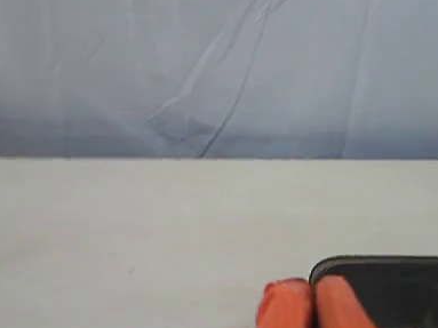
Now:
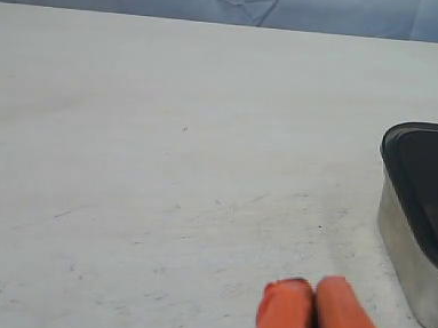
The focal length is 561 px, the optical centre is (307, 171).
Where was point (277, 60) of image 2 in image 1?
[218, 192]
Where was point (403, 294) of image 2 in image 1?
out of view
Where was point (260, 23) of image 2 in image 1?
[203, 153]
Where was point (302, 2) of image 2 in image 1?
[241, 132]
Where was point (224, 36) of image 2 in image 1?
[169, 172]
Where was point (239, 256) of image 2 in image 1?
out of view
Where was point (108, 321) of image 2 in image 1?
out of view
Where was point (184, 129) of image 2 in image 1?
[130, 274]
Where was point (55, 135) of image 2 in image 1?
[5, 295]
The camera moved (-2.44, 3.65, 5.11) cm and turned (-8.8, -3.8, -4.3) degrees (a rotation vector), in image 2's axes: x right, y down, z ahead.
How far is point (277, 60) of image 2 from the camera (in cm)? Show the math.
Same point in image 1: (218, 192)
Lens distortion: small
Without the rotation = (218, 192) rotated by (8.8, 3.8, 4.3) degrees = (257, 100)
Shift in y = 100 - 60 = 40 px
Pixels from centre = 100 - 171 = -71 px
Depth = (focal length * move down - pixels from centre * move ahead) / shift = (561 * 3.65 - (-71) * 5.11) / 40 = (2047.65 - (-362.81)) / 40 = 2410.46 / 40 = 60.3 cm
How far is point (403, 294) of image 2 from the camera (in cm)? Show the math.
Same point in image 1: out of view, so can't triangulate
Depth by eye ~ 35.2 cm
